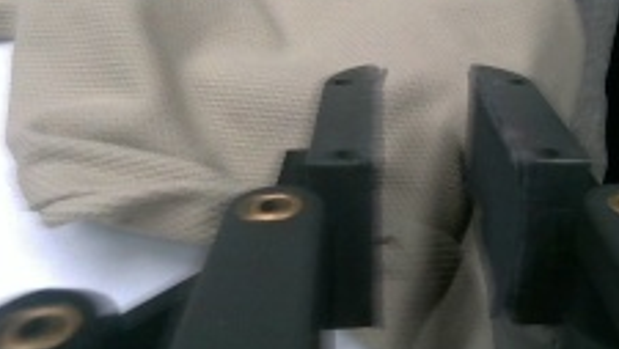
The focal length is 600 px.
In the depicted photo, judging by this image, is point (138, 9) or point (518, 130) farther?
point (138, 9)

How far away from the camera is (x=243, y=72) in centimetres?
10.8

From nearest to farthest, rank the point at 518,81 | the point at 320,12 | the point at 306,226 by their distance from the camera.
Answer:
the point at 306,226 → the point at 518,81 → the point at 320,12

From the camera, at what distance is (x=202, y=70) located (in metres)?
0.11

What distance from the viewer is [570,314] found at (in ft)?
0.24

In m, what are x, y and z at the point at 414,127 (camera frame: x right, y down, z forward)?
(0.018, -0.008, 0.100)

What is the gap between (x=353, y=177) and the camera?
3.00 inches

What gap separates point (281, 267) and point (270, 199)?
13 mm

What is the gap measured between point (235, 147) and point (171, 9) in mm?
31

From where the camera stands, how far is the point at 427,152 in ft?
0.32

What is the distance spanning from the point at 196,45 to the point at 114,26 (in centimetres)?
1.4

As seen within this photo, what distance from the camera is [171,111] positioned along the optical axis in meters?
0.10

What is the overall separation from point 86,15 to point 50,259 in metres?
0.04

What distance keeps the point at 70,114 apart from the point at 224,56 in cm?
2.8

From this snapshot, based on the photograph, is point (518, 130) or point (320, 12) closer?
point (518, 130)

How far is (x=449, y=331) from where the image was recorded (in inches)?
3.73

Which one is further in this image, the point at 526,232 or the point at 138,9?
the point at 138,9

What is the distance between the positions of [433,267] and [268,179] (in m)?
0.03

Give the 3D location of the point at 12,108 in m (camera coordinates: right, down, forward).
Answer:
(-0.049, -0.011, 0.106)

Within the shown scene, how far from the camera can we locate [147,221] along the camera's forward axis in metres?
0.09

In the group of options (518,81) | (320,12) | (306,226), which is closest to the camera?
(306,226)

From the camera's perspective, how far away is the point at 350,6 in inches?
4.73

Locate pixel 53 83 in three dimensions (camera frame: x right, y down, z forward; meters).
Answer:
(-0.042, -0.015, 0.106)
